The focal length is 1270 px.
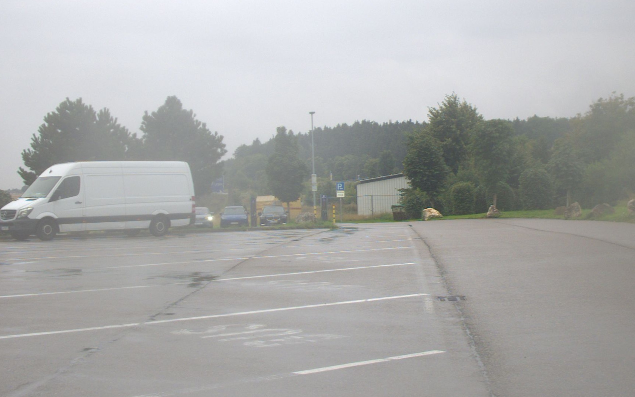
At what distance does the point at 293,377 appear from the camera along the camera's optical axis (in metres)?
9.29

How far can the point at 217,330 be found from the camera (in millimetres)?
12241

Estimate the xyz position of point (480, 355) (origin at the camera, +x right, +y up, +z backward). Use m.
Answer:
(1.31, -1.25, -10.19)

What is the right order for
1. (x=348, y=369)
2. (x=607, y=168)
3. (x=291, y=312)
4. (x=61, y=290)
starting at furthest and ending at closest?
(x=607, y=168)
(x=61, y=290)
(x=291, y=312)
(x=348, y=369)

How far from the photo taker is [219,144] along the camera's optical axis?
52.1m

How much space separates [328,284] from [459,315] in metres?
3.95

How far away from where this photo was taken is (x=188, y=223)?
43960mm

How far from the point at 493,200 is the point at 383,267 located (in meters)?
59.2

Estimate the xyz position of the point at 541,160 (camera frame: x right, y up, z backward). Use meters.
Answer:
(13.35, 2.23, -75.59)

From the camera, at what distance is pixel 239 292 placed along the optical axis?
1580cm

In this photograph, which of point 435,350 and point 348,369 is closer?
point 348,369

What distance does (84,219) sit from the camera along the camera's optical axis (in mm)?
41299

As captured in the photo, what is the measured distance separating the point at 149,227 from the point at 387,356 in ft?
110

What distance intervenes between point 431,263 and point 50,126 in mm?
30808

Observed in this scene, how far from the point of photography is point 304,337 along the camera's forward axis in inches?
452

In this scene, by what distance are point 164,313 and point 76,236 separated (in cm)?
2928

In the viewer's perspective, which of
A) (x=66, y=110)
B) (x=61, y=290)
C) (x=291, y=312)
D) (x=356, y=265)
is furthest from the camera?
(x=66, y=110)

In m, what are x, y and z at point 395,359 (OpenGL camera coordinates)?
(0.61, -1.25, -9.95)

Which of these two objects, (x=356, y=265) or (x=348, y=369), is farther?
(x=356, y=265)

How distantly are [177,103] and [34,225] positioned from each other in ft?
41.8

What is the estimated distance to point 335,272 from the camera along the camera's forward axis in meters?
18.8

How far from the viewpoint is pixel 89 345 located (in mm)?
11055

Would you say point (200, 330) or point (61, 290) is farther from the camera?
point (61, 290)
